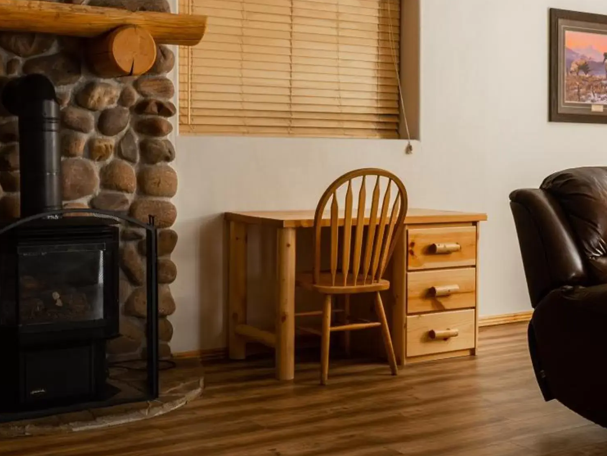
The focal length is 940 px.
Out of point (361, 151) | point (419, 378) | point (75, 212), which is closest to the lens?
point (75, 212)

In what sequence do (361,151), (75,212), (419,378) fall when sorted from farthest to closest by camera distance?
(361,151) > (419,378) > (75,212)

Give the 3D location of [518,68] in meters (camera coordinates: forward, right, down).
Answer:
(5.69, 1.32, -0.97)

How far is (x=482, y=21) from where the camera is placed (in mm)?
5512

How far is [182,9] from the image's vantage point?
4.63 metres

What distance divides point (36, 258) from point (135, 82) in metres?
1.16

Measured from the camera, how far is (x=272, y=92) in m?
4.97

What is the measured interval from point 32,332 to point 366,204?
206 cm

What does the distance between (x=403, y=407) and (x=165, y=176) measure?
1553 mm

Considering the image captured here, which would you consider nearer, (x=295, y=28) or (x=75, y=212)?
(x=75, y=212)

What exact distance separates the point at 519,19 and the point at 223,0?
195 cm

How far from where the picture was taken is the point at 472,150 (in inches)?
218

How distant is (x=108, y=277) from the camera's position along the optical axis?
144 inches

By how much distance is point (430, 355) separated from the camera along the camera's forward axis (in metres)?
4.68

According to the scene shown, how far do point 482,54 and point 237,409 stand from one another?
280 cm

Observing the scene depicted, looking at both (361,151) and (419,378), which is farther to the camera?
(361,151)

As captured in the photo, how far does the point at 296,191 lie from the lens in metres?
4.93

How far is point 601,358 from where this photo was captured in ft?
10.7

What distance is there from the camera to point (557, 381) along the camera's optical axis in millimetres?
3495

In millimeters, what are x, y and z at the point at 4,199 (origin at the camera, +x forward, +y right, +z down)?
(4122, -1299, -126)

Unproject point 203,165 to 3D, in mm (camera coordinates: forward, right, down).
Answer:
(4644, -491, -309)

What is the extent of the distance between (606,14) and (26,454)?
181 inches

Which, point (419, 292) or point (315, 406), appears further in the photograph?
point (419, 292)
